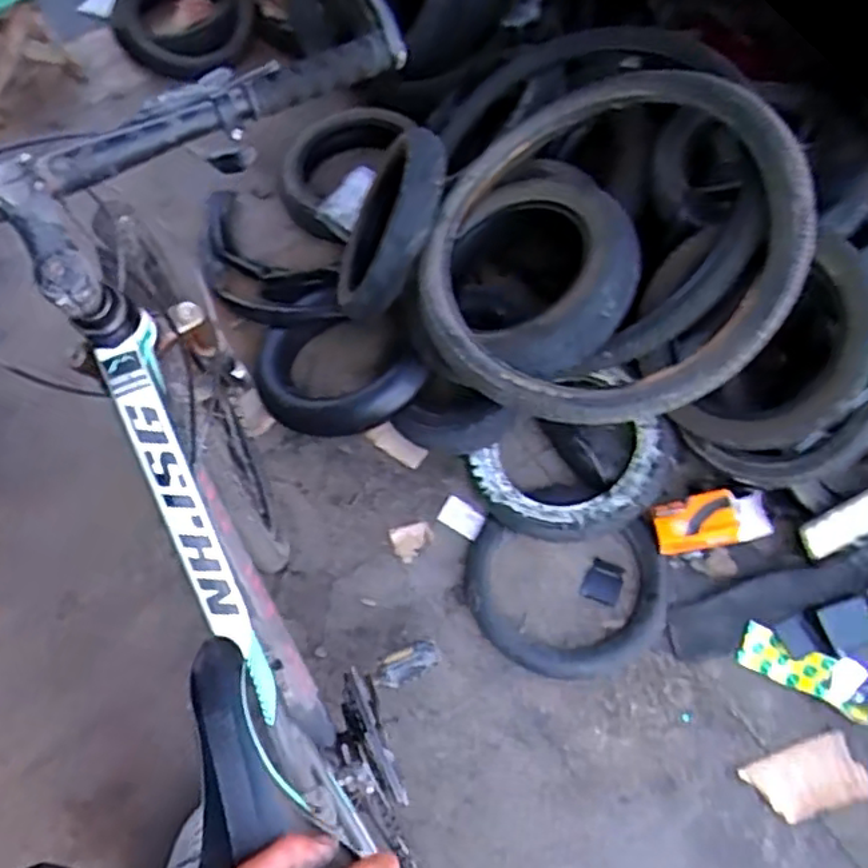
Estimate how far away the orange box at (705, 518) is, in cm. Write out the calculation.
Opposite edges: (655, 532), (765, 509)
True size ≈ 19.1 cm
Size in pixels = √((765 - 655)² + (532 - 509)²) = 112 px
Focal length ≈ 750 px
Distance = focal length · true size / size in pixels = 750 · 19.1 / 112 = 127.9 cm
